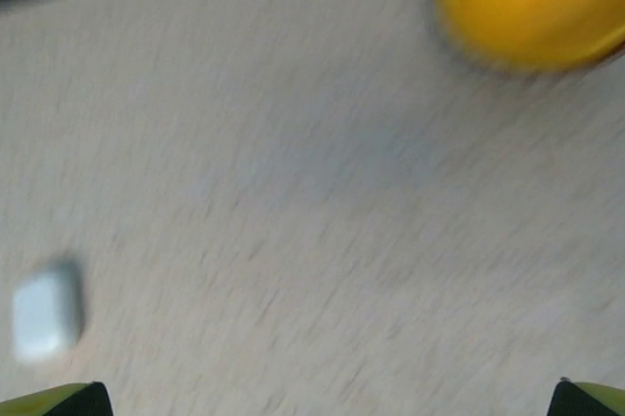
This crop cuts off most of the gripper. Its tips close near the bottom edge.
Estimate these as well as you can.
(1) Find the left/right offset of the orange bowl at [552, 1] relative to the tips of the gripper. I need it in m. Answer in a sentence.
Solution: The lateral shift required before the jaws line up with the orange bowl is 0.125 metres right.
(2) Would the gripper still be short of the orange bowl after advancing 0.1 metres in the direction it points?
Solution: yes
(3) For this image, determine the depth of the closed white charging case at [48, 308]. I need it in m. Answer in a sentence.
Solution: Along the camera's viewing axis, the closed white charging case is 0.296 metres out.
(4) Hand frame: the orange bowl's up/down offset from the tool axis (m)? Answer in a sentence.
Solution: In the gripper frame, the vertical correction needed to align with the orange bowl is 0.079 metres up.
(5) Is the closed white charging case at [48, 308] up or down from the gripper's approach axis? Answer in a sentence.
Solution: In the gripper's own frame, the vertical direction toward the closed white charging case at [48, 308] is down.
